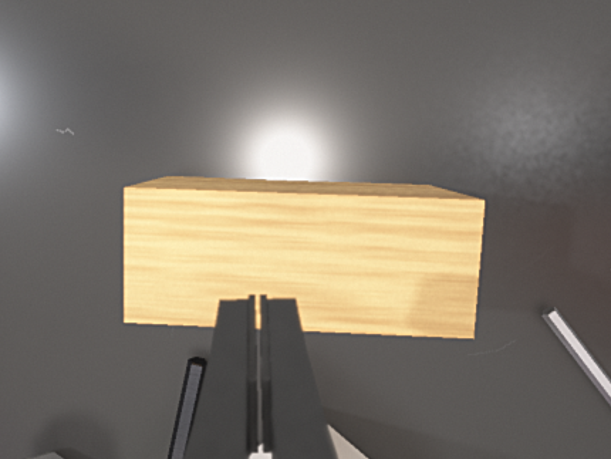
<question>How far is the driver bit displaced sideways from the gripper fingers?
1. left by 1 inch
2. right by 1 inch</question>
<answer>1</answer>
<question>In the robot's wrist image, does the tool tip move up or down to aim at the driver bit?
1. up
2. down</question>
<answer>2</answer>
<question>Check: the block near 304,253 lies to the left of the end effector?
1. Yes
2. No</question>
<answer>2</answer>
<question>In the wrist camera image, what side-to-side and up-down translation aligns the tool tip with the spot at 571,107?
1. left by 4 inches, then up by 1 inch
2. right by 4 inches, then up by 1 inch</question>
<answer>2</answer>
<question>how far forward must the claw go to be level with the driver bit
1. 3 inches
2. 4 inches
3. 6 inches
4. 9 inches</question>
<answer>1</answer>
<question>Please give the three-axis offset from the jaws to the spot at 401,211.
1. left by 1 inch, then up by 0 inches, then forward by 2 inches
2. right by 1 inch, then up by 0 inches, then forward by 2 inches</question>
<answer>2</answer>
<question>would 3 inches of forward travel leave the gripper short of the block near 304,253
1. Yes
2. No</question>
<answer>2</answer>
